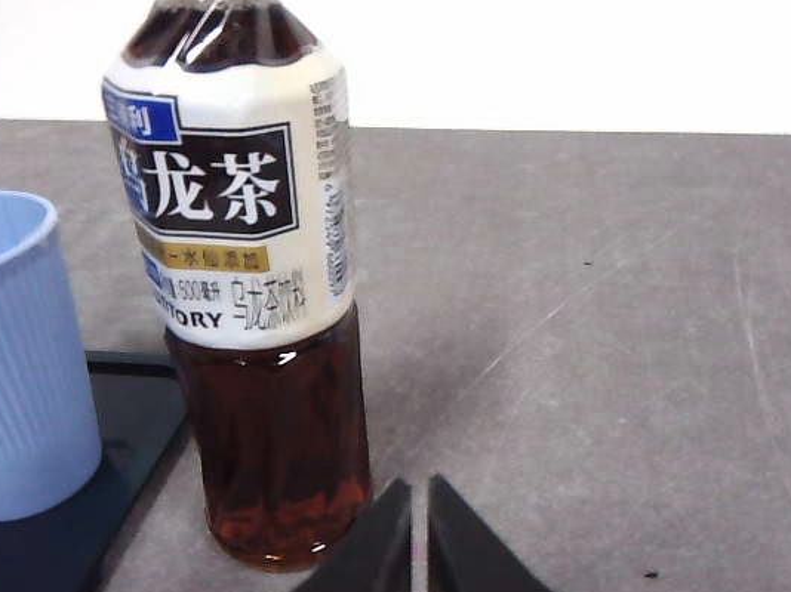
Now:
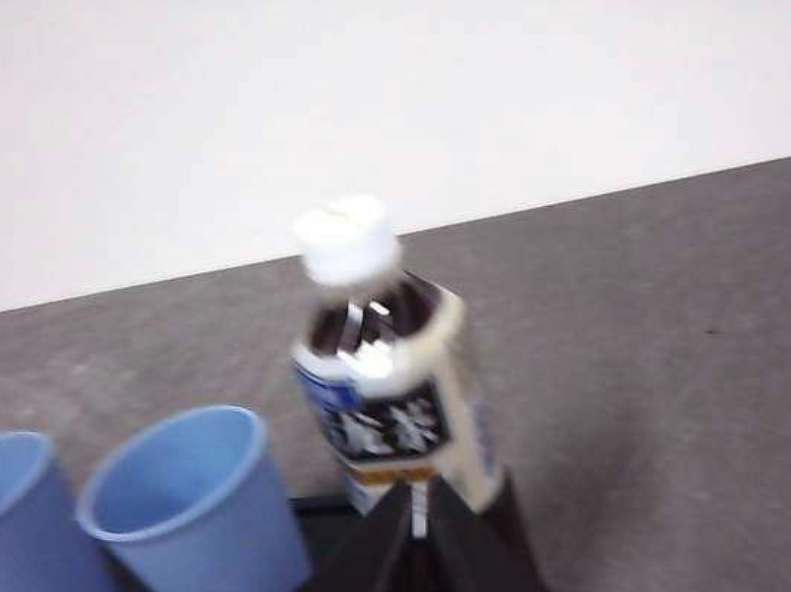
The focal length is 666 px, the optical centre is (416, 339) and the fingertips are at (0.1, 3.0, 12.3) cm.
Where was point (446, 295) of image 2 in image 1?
[325, 46]
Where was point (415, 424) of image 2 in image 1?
[252, 184]
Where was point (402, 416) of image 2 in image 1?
[236, 168]
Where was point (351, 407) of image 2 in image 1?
[170, 143]
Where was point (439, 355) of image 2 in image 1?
[301, 102]
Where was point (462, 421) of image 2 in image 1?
[316, 204]
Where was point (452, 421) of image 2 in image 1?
[303, 199]
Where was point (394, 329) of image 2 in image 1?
[248, 50]
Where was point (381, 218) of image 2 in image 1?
out of view
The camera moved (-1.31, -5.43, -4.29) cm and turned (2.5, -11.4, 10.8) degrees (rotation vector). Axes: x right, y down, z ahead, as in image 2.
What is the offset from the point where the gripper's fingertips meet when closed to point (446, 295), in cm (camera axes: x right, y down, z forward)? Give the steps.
Same point in image 1: (325, 46)
Lens distortion: small
Corrected for the turn = (325, 46) rotated by (-2.5, 11.4, -10.8) degrees = (409, 93)
Parallax in y = 93 − 295 = -202 px
Pixels from centre = 93 − 339 = -246 px
Depth = (focal length × move down − pixels from centre × move ahead) / parallax = (666 × (-5.43) − (-246) × (-4.29)) / (-202) = (-3616.38 − 1055.34) / (-202) = -4671.72 / (-202) = 23.1 cm
Right of the camera = (x − centre x) × depth / focal length = (446 − 416) × 23.1 / 666 = 1.0 cm
Down from the camera = (y − centre y) × depth / focal length = (295 − 339) × 23.1 / 666 = -1.5 cm
Offset = (right, down, depth) − fingertips = (1.0, -1.5, 23.1) − (0.1, 3.0, 12.3) = (0.9, -4.5, 10.8) cm
If I closed now, would that point be between the fingertips? no
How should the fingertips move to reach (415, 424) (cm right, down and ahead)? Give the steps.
Same point in image 1: (252, 184)
Lens distortion: small
Corrected for the turn = (252, 184) rotated by (-2.5, 11.4, -10.8) degrees = (366, 239)
Parallax in y = 239 − 424 = -185 px
Pixels from centre = 239 − 339 = -100 px
Depth = (focal length × move down − pixels from centre × move ahead) / parallax = (666 × (-5.43) − (-100) × (-4.29)) / (-185) = (-3616.38 − 429) / (-185) = -4045.38 / (-185) = 21.9 cm
Right of the camera = (x − centre x) × depth / focal length = (415 − 416) × 21.9 / 666 = 0.0 cm
Down from the camera = (y − centre y) × depth / focal length = (424 − 339) × 21.9 / 666 = 2.8 cm
Offset = (right, down, depth) − fingertips = (0.0, 2.8, 21.9) − (0.1, 3.0, 12.3) = (-0.1, -0.2, 9.6) cm
If I closed now, would that point be between the fingertips? no
